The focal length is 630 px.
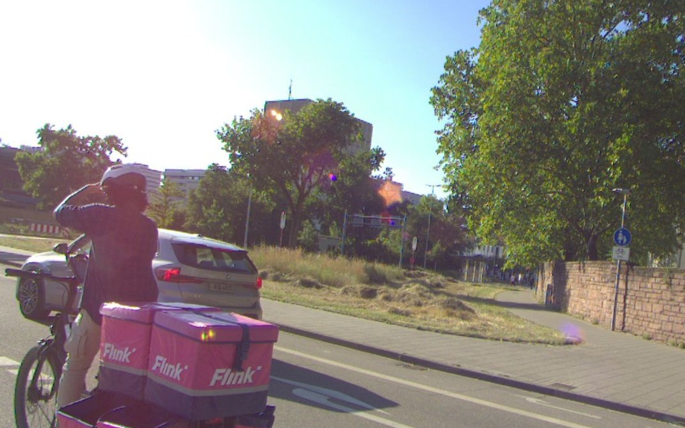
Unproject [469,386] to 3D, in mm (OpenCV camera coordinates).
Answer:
(1854, 2439, 8952)

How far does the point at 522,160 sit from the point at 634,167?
6048mm

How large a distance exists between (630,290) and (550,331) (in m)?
4.59

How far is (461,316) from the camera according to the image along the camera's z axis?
1730cm

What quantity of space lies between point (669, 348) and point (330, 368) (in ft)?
38.0

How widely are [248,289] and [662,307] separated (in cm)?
1388

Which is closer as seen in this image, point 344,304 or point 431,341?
point 431,341

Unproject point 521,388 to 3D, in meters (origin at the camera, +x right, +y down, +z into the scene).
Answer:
(2.75, 2.59, 9.31)

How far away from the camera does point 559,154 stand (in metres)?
27.6

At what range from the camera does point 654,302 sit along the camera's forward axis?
18.0 metres

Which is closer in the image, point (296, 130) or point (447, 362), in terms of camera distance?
point (447, 362)

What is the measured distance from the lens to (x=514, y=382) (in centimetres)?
944

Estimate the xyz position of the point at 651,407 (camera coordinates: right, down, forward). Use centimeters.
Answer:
(428, 259, 808)

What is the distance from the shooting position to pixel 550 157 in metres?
27.8

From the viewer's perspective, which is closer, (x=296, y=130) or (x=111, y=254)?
(x=111, y=254)

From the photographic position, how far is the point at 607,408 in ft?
27.4

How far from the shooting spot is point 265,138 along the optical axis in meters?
42.7

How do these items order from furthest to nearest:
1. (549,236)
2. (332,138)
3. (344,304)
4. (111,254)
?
(332,138), (549,236), (344,304), (111,254)

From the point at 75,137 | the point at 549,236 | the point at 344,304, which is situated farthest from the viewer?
the point at 75,137

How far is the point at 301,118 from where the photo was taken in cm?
4366

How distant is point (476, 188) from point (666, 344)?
19546mm

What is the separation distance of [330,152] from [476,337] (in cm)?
2876

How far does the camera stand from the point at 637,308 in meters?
19.0
